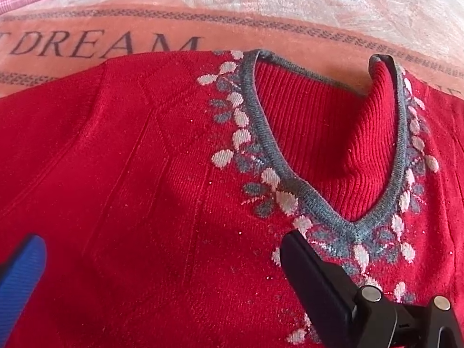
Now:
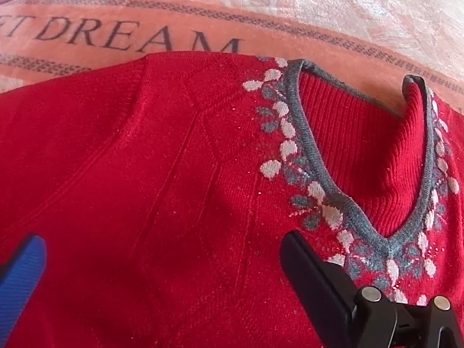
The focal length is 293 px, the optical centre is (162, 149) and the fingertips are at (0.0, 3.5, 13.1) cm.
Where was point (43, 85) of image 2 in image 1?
[14, 96]
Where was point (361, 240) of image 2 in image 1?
[321, 226]
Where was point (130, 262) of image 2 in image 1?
[84, 255]
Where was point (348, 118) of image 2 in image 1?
[307, 103]
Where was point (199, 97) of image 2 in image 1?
[154, 95]
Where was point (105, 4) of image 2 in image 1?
[75, 16]
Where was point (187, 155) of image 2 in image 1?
[140, 151]
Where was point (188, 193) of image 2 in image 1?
[140, 187]
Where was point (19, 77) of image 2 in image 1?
out of view
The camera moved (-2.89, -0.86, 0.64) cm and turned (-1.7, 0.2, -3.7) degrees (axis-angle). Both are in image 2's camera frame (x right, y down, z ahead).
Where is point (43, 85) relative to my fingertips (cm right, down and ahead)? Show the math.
In image 1: (14, 96)
Lens distortion: too large to triangulate
Depth by eye ≈ 22.0 cm
Right of the camera ≈ -9.6 cm
Down from the camera ≈ -5.2 cm
From the fingertips = (right, down, depth) − fingertips = (-9.6, -5.2, 22.0) − (0.0, 3.5, 13.1) = (-9.6, -8.7, 8.9) cm
Between the fingers? no
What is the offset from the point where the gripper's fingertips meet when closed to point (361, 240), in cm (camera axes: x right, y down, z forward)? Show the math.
In image 1: (321, 226)
Lens distortion: too large to triangulate
Depth by eye ≈ 12.6 cm
Right of the camera ≈ 10.8 cm
Down from the camera ≈ 5.0 cm
From the fingertips = (right, down, depth) − fingertips = (10.8, 5.0, 12.6) − (0.0, 3.5, 13.1) = (10.8, 1.5, -0.5) cm
Between the fingers? no
